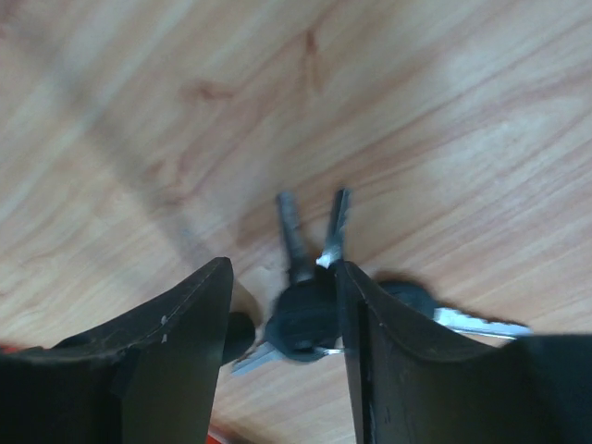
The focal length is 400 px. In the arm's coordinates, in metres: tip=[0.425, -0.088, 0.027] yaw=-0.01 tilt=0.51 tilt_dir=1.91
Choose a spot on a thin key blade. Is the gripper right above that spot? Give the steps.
Thin key blade: pixel (335, 235)
Spot straight below the gripper: (290, 255)
Error right in the image ≈ 0.018 m
Error up in the image ≈ 0.010 m
Image right, in the arm's axes = (cos(yaw), sin(yaw)) = (cos(-0.01), sin(-0.01)) = (1.000, -0.010)
Image up, in the arm's axes = (-sin(yaw), cos(yaw)) = (0.010, 1.000)
Move = error right × image right + error up × image up = 0.018 × (1.000, -0.010) + 0.010 × (0.010, 1.000) = (0.018, 0.010) m
Goal = tip + move = (0.425, -0.088) + (0.018, 0.010) = (0.443, -0.078) m
Distance to move = √(0.018² + 0.010²) = 0.021 m
Lined up (within 0.02 m)? 0.021 ≥ 0.02, so no
